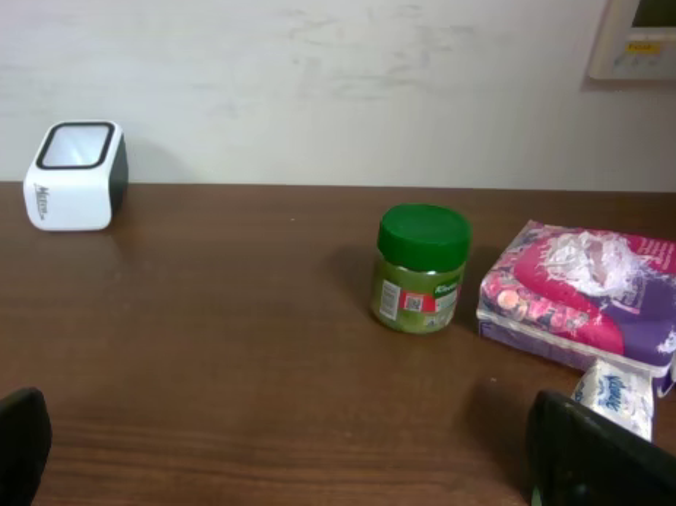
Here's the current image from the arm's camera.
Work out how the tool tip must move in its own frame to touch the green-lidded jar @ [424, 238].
right 0.097 metres, down 0.064 metres and forward 0.230 metres
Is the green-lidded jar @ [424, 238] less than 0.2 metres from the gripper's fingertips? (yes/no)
no
